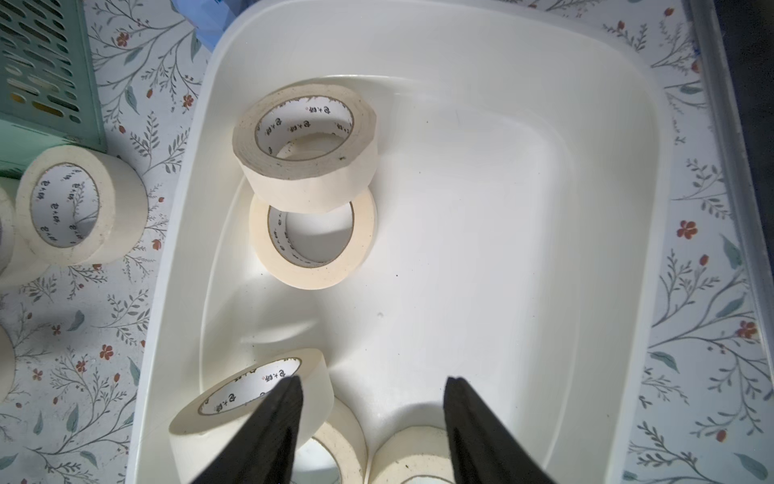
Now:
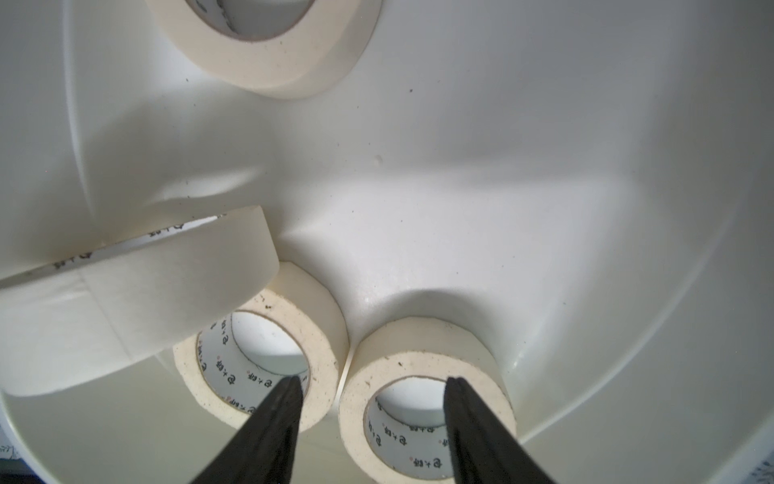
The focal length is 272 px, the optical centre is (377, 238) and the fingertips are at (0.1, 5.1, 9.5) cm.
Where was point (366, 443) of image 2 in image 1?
out of view
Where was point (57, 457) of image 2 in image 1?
out of view
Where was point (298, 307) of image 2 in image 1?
[332, 425]
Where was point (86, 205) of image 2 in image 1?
[198, 362]
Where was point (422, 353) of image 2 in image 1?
[421, 456]
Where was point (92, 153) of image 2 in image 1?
[208, 329]
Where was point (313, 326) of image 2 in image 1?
[344, 440]
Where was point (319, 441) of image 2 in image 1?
out of view
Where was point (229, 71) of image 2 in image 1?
[297, 282]
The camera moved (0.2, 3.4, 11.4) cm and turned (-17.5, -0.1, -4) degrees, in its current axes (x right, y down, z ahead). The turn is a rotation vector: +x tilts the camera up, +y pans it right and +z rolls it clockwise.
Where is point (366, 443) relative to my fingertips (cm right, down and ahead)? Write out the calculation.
Match in image 1: out of view, so can't triangulate
Depth ≈ 19.6 cm
Right of the camera ≈ -0.8 cm
Down from the camera ≈ 13.8 cm
Offset = (right, down, depth) - fingertips = (-0.8, 13.8, 19.6) - (0.1, 5.1, 9.5) = (-0.9, 8.7, 10.1) cm
Between the fingers? no
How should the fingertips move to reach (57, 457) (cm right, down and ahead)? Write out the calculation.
Match in image 1: out of view, so can't triangulate
Depth ≈ 16.8 cm
Right of the camera ≈ -19.9 cm
Down from the camera ≈ 12.7 cm
Offset = (right, down, depth) - fingertips = (-19.9, 12.7, 16.8) - (0.1, 5.1, 9.5) = (-20.0, 7.6, 7.3) cm
Between the fingers? no
